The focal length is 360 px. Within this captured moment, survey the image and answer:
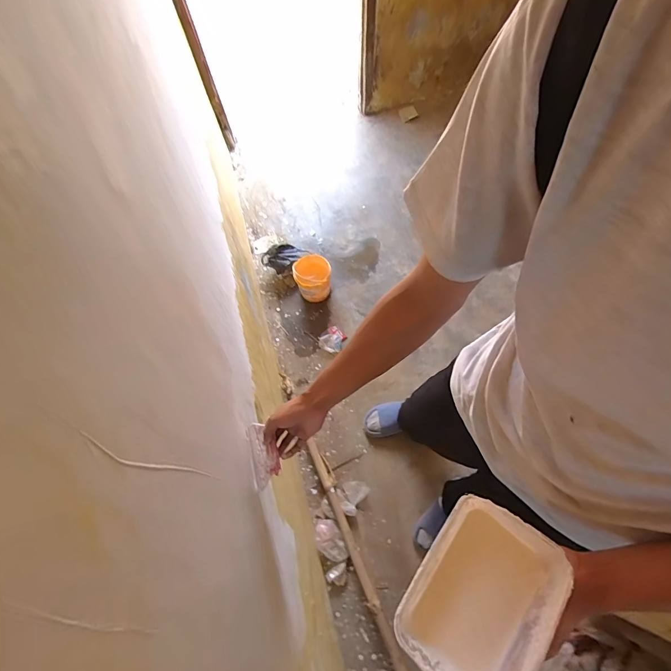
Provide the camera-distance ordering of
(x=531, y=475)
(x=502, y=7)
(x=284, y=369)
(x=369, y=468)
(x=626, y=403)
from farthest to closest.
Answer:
(x=502, y=7) → (x=284, y=369) → (x=369, y=468) → (x=531, y=475) → (x=626, y=403)

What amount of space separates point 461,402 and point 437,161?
0.356 meters

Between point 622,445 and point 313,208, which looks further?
point 313,208

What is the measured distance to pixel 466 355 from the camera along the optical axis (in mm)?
568

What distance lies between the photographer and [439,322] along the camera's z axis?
0.466 m

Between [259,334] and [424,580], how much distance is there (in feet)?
3.150

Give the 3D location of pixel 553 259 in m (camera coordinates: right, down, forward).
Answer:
(0.156, -0.054, 0.259)

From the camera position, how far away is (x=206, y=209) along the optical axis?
1.096 metres

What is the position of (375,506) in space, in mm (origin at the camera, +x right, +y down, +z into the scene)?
(143, 608, 1270)

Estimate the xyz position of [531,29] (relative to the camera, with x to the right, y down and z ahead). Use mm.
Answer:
(109, -170, 201)

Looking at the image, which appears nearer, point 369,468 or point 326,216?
point 369,468

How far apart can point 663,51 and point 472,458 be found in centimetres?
114.1

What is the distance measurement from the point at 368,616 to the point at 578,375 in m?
1.197

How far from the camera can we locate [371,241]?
1.696 meters

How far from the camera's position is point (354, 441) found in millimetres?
1357

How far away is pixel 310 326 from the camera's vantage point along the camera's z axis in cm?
154.3

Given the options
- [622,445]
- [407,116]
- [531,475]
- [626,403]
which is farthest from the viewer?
[407,116]

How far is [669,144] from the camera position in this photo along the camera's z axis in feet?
0.557

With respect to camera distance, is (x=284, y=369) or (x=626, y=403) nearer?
(x=626, y=403)

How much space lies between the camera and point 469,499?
1.314 feet

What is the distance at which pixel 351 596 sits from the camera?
3.786 ft

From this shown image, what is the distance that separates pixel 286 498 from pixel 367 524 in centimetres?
29.8

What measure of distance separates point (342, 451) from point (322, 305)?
0.615m
